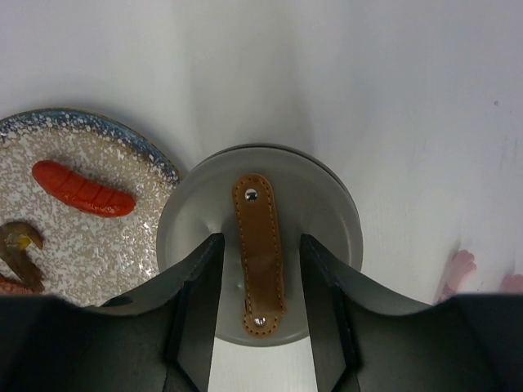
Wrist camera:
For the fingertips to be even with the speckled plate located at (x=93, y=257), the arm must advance 8.2 centimetres.
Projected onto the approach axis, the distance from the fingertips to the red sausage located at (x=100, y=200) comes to 10.3 centimetres.
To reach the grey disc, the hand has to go right.
